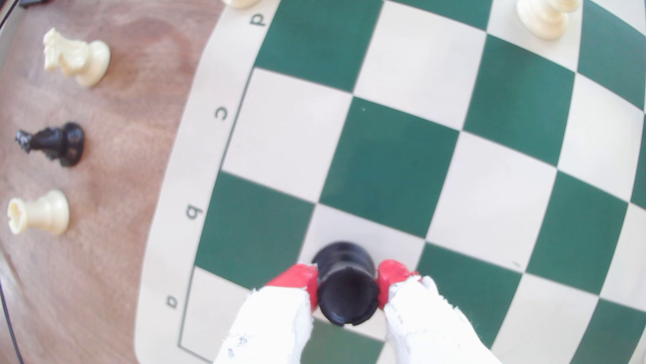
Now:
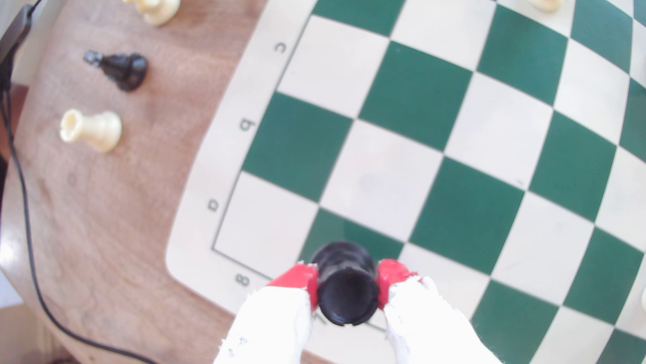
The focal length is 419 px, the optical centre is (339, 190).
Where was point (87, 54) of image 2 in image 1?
[20, 135]
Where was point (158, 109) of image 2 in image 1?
[100, 190]
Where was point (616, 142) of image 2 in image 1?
[627, 199]
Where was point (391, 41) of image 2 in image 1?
[354, 98]
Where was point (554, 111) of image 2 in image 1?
[558, 172]
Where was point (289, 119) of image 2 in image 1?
[239, 205]
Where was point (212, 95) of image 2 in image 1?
[152, 175]
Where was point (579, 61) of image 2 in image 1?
[588, 102]
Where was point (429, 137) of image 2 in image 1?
[408, 221]
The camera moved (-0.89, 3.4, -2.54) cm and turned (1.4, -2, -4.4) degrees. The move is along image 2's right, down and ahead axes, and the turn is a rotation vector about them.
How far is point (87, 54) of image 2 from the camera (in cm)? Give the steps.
Same point in image 1: (20, 135)
Lens distortion: too large to triangulate
Depth ≈ 14.6 cm
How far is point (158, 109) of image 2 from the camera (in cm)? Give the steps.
Same point in image 1: (100, 190)
Lens distortion: too large to triangulate
Depth ≈ 17.4 cm
